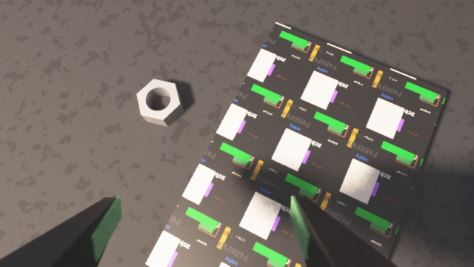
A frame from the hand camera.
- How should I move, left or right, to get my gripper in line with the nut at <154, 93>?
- left
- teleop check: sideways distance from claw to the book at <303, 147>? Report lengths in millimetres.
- 68 millimetres right
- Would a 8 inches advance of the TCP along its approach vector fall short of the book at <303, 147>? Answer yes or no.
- no
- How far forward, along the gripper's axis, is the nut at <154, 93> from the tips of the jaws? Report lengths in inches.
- roughly 5.5 inches
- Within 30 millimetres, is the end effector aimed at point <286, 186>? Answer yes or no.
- no
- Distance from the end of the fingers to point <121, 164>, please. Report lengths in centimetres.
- roughly 14.0 centimetres
